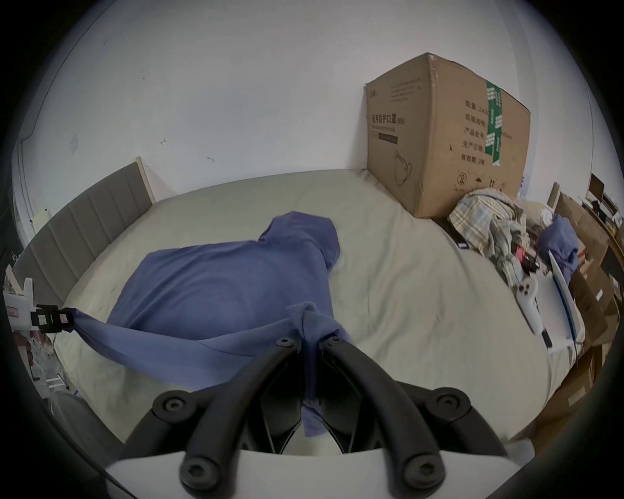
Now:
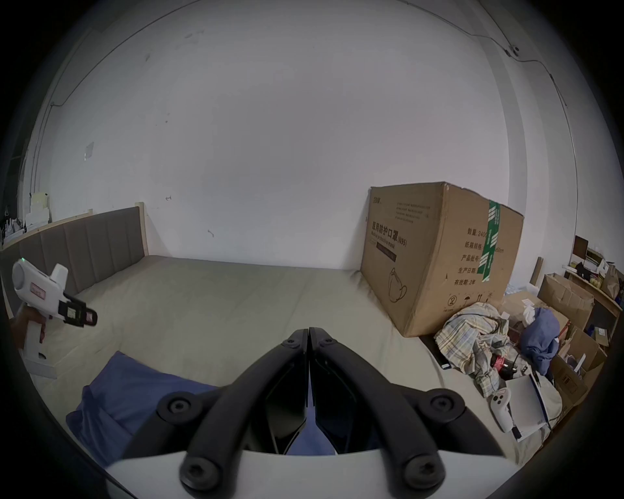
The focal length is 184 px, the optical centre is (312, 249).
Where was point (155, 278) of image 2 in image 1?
[163, 214]
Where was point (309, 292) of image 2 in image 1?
[314, 186]
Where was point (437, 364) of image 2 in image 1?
[453, 242]
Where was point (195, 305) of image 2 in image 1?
[202, 218]
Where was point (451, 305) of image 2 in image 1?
[462, 185]
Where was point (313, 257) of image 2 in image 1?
[316, 159]
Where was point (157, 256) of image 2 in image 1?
[164, 199]
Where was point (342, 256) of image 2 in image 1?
[346, 155]
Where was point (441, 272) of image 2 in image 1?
[444, 141]
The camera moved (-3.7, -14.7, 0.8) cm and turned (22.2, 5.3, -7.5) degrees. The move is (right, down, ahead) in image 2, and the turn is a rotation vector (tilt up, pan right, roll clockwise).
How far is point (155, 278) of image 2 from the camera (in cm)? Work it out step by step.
Same point in image 1: (163, 214)
Lens distortion: too large to triangulate
Depth by eye ≈ 70.0 cm
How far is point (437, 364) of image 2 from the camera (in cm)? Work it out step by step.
Same point in image 1: (453, 242)
Lens distortion: too large to triangulate
Depth by eye ≈ 38.1 cm
